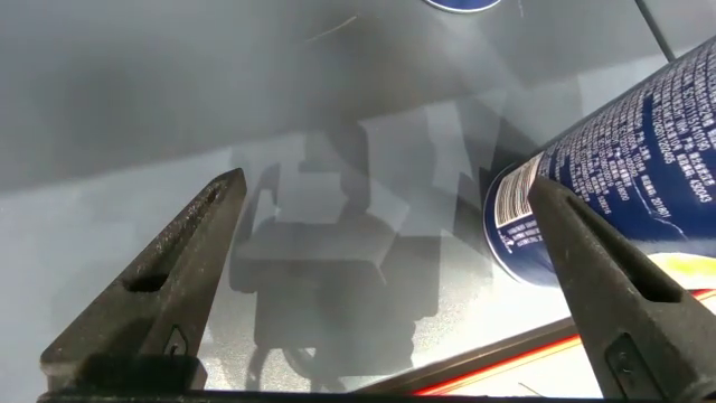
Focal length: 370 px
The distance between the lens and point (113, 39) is 7.0 inches.
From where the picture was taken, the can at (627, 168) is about 4.0 inches away.
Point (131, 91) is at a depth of 6.8 inches.
